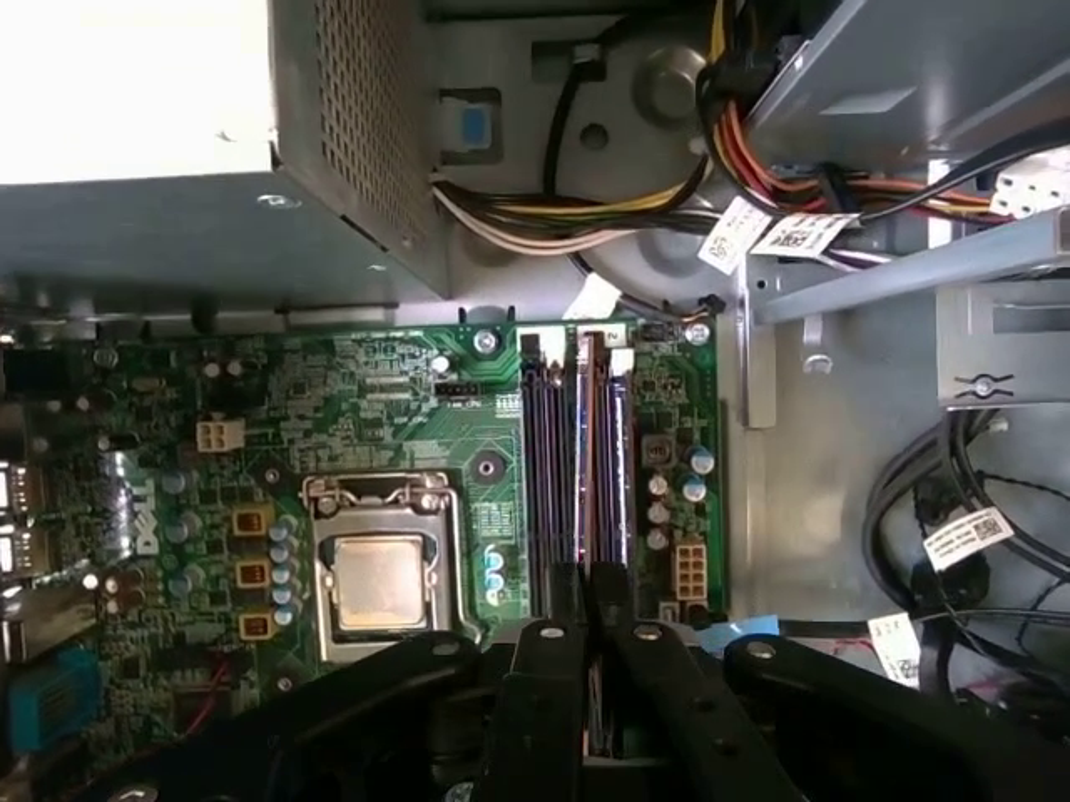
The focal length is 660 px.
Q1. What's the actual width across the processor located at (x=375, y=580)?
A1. roughly 3.2cm

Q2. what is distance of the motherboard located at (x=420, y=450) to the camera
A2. roughly 22.8cm

